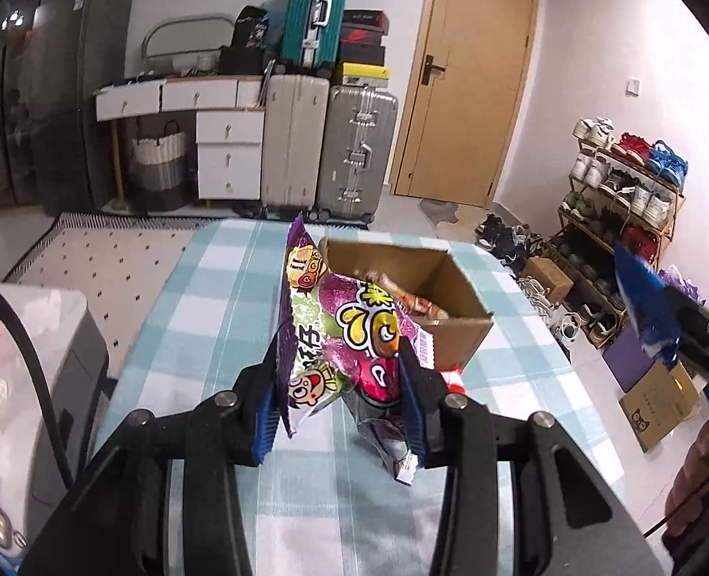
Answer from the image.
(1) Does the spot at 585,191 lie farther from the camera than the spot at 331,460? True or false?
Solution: true
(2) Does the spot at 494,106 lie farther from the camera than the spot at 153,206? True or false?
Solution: true
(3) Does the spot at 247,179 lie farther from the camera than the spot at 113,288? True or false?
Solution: true
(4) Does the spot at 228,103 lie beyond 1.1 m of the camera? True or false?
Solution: true
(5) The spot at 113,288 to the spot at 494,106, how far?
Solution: 3.32 m
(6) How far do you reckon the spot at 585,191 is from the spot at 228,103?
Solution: 2.40 m
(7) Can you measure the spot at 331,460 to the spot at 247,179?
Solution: 1.82 m
